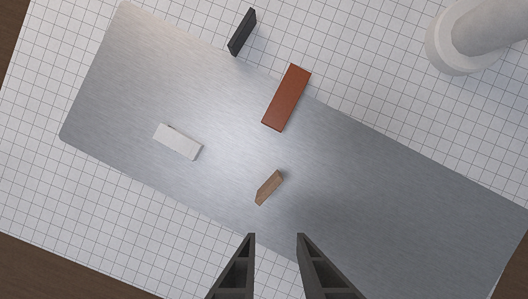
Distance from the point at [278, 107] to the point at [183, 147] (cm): 13.3
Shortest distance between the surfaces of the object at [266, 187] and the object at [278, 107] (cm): 4.8
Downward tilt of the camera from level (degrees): 87
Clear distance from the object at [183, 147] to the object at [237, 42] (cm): 12.2
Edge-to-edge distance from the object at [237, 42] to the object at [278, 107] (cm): 6.7
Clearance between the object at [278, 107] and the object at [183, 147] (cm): 8.2
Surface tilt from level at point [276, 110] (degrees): 0
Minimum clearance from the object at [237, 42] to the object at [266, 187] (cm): 15.8
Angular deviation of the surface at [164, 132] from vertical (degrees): 90
